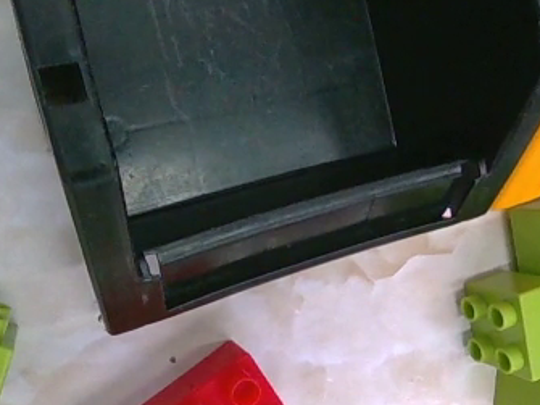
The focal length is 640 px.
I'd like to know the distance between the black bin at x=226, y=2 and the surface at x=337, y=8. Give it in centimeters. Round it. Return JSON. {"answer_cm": 4}
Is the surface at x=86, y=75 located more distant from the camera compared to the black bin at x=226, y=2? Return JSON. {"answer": false}
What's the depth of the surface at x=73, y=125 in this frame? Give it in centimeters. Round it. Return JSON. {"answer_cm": 11}
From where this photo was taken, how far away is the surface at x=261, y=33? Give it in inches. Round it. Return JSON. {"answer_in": 8}
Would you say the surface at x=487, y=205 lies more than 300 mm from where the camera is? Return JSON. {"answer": false}
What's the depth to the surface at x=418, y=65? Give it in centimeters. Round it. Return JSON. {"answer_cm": 20}
